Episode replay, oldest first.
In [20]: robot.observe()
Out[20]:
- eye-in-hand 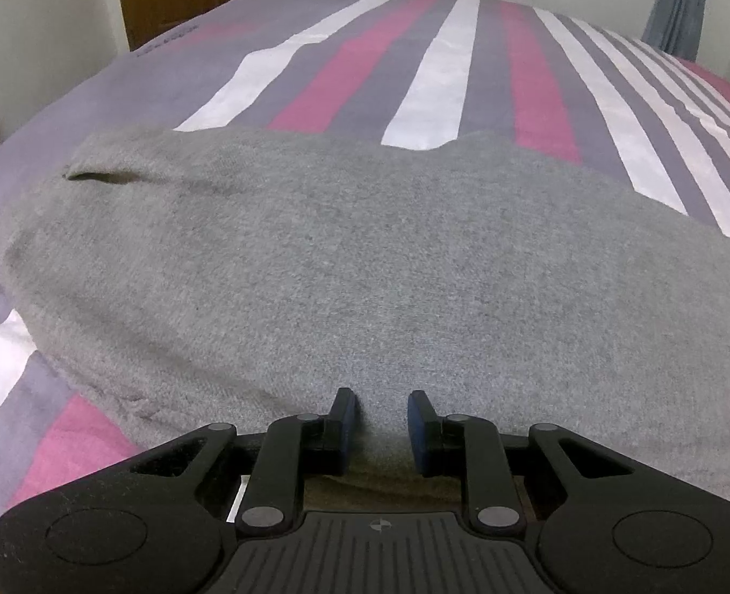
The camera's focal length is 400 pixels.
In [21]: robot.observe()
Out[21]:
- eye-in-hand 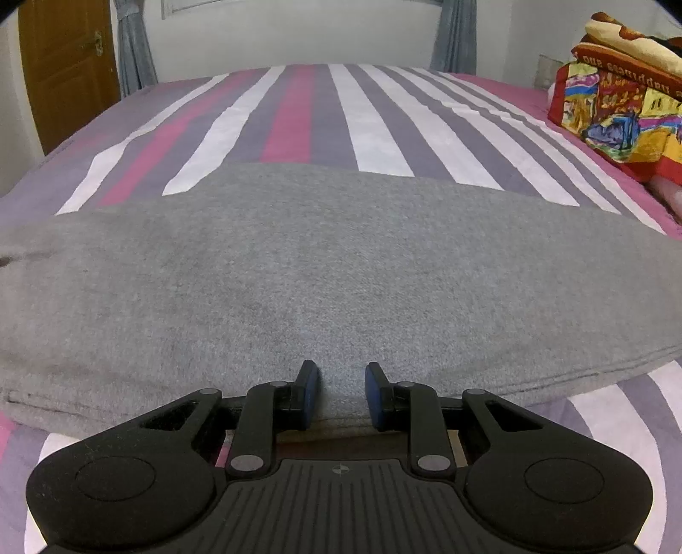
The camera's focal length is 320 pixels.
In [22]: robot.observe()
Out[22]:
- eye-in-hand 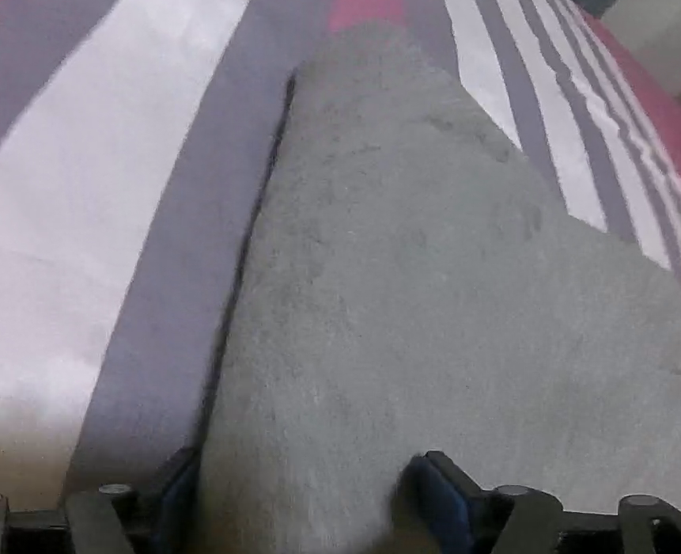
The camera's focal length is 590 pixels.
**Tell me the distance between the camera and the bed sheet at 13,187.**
14.3 centimetres.

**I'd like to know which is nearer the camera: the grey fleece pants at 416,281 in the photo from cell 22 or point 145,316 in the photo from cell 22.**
Point 145,316 in the photo from cell 22.

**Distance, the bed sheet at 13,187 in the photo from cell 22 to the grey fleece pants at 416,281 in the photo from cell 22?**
12.7 centimetres.

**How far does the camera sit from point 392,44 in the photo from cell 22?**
25.4 centimetres.

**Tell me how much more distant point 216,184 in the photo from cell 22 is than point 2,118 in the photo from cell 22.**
3.9 centimetres.

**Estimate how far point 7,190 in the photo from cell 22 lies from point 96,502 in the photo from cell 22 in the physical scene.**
9.4 centimetres.

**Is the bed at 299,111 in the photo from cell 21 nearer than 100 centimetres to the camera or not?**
Yes.

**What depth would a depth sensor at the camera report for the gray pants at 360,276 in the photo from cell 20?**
18.4 centimetres.

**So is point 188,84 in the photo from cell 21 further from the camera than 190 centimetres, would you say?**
No.

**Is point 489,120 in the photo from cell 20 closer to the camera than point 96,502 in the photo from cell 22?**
No.

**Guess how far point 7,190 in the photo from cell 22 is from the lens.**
14.1 centimetres.

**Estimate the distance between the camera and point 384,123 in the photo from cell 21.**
41.2 centimetres.

